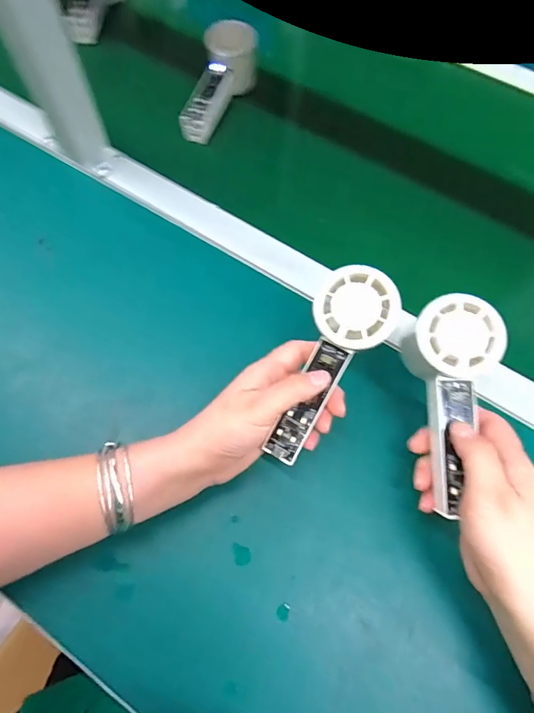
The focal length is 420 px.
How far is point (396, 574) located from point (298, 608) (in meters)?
0.08

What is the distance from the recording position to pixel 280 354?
325 mm

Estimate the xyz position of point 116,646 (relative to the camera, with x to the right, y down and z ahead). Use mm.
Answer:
(-108, 208, 299)

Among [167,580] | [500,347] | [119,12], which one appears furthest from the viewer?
[119,12]

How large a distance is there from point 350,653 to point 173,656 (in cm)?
12.8

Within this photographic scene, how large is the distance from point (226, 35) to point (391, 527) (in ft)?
1.87

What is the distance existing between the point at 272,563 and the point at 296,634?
0.165 ft

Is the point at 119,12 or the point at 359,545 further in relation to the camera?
the point at 119,12

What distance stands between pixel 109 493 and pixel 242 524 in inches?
4.32

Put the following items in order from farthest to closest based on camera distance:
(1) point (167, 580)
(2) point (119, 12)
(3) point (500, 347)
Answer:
1. (2) point (119, 12)
2. (1) point (167, 580)
3. (3) point (500, 347)

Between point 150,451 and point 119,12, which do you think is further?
point 119,12

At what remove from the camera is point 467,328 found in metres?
0.29

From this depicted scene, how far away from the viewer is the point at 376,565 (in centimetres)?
32.1

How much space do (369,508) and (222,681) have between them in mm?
162

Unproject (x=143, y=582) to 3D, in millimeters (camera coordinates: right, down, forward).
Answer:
(-94, 171, 316)

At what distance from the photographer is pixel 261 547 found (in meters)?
0.33

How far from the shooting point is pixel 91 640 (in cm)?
29.8

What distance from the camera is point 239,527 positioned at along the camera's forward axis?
33.2 centimetres

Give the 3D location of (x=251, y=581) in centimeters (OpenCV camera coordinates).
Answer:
(-1.2, 17.3, 31.9)

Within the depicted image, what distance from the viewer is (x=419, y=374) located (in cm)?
32.9

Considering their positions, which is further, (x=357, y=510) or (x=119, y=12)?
(x=119, y=12)

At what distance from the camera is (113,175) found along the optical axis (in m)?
0.48

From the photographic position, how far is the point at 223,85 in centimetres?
50.7
